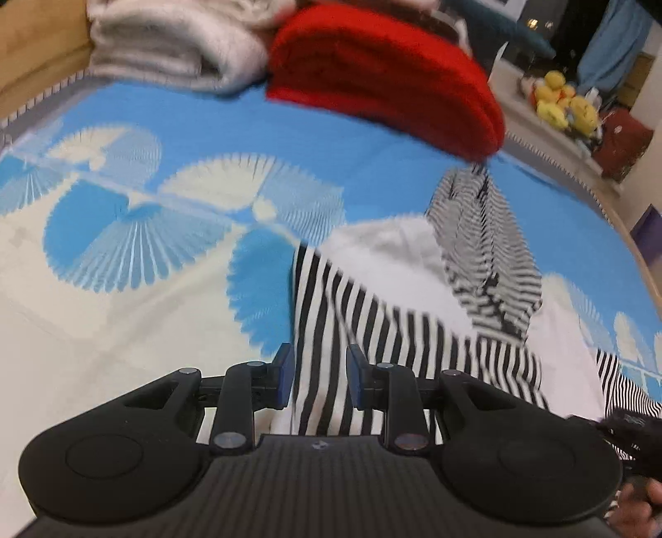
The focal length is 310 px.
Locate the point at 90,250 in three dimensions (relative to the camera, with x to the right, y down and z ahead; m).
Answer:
(-0.276, -0.029, 0.289)

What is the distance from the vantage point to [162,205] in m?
0.358

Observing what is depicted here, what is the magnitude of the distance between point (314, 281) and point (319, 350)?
7.9 centimetres

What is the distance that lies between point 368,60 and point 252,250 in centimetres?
47.8

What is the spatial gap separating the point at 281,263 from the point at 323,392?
6.01 inches

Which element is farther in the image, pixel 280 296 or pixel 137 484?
pixel 280 296

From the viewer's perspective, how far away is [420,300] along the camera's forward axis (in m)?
0.353

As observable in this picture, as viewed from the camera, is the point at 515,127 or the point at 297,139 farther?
the point at 515,127

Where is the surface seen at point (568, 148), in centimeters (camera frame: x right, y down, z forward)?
(108.3, -55.7, 93.8)

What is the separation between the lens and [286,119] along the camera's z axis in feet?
1.887

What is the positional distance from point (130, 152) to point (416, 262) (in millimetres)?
477

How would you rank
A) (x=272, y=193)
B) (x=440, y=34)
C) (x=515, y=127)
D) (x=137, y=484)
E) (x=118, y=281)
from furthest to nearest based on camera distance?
(x=515, y=127), (x=440, y=34), (x=272, y=193), (x=118, y=281), (x=137, y=484)

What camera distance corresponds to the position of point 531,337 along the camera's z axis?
1.194 ft

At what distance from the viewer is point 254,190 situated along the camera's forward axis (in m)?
0.413

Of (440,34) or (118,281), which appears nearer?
(118,281)

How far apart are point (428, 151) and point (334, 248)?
44.1 cm

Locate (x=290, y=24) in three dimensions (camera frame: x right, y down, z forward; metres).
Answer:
(-0.068, -0.543, 0.497)

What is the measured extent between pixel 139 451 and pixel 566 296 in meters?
0.656

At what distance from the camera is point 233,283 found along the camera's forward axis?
31.5 centimetres

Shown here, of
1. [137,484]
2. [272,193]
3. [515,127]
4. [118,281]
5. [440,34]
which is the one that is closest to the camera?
[137,484]

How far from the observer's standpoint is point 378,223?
0.384m

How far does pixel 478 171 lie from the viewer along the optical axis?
575 millimetres

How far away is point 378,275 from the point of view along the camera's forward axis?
35.8 cm
